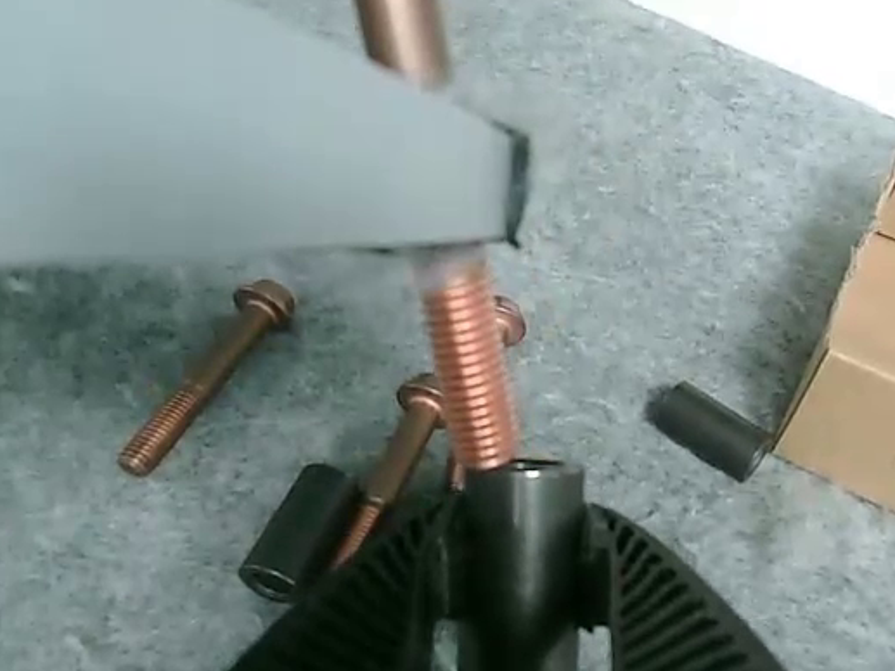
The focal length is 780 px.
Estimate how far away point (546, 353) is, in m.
0.272
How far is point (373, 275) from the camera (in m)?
0.287
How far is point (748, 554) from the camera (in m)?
0.228
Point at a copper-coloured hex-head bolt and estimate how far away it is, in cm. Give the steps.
Location: (265, 305)
Endpoints: (118, 462), (282, 286)
Size in the image = sqrt((282 - 118)**2 + (462 - 286)**2) = 241 px
True size ~ 7.4 cm
Depth = focal length * true size / size in the image = 780 * 7.4 / 241 = 24.0 cm
